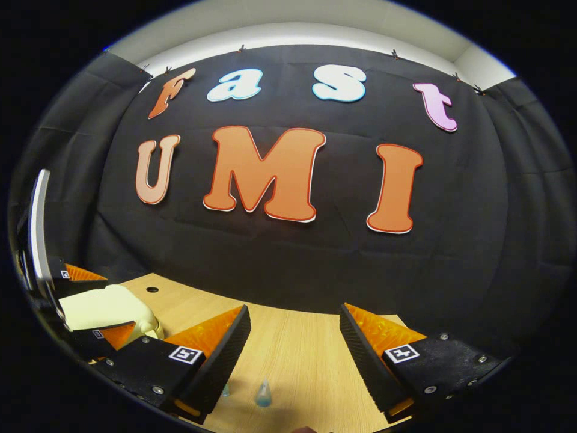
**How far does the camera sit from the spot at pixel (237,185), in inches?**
21.8 in

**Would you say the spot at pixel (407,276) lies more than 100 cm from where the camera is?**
nope

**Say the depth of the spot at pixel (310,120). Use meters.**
0.509 m

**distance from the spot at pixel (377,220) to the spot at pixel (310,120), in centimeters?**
38.3 cm

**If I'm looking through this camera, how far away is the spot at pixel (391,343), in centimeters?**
7.4 cm

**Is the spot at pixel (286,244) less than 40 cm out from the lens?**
nope

